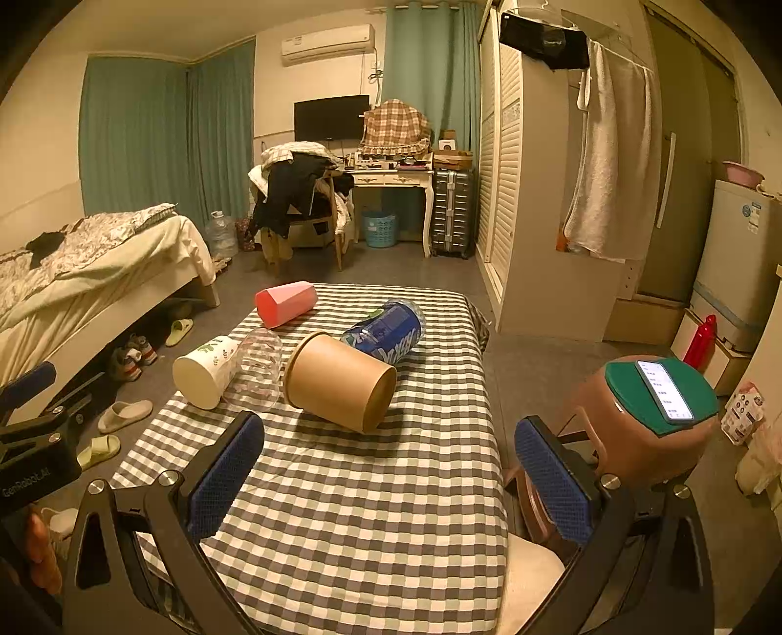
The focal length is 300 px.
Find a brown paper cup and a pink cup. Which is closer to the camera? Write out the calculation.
Brown paper cup: at (330, 380), depth ~ 26.2 cm
Pink cup: at (281, 303), depth ~ 43.7 cm
Depths: 26.2 < 43.7
Answer: brown paper cup
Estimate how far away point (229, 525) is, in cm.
18.6
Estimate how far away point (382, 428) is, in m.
0.293
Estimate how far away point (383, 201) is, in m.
2.542
